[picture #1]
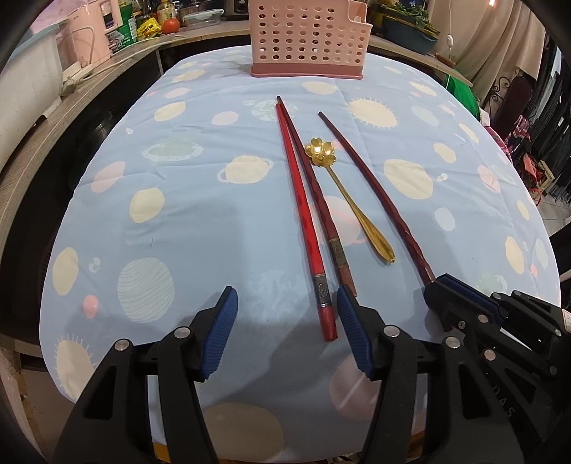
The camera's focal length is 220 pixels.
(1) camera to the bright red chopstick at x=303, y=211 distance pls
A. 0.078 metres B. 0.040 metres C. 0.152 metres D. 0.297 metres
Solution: C
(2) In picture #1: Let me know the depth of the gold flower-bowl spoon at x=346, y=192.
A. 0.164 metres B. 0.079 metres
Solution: A
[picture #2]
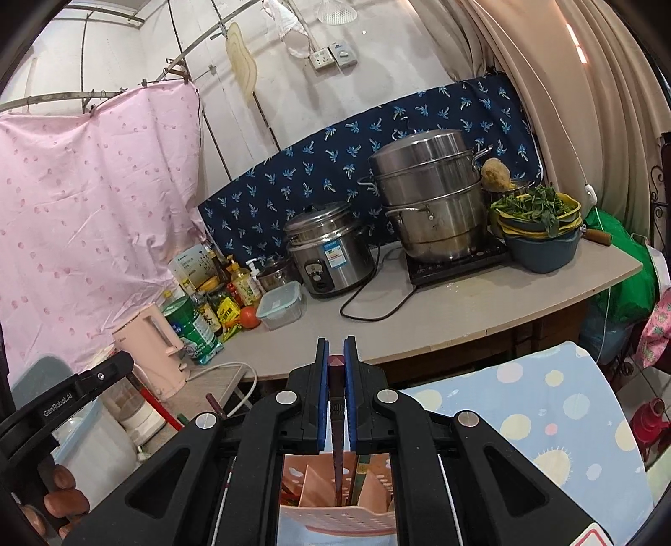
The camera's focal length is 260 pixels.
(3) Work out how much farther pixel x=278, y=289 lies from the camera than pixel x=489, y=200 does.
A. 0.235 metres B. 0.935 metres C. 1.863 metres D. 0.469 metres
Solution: A
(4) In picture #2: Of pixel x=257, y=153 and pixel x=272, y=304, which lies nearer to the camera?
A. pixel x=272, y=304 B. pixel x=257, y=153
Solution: A
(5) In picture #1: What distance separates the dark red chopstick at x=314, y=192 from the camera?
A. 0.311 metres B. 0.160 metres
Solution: B
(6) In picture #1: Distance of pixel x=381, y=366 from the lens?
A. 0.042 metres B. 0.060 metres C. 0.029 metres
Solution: B
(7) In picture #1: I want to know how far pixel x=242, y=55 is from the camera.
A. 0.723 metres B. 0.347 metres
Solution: B
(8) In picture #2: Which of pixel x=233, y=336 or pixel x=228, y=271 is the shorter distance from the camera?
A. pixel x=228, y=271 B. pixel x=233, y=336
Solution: B
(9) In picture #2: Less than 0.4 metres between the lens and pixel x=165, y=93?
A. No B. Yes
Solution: A
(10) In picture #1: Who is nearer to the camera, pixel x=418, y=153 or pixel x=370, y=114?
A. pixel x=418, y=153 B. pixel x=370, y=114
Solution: A
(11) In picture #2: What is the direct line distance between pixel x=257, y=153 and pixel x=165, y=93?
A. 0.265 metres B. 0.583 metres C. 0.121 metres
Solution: B
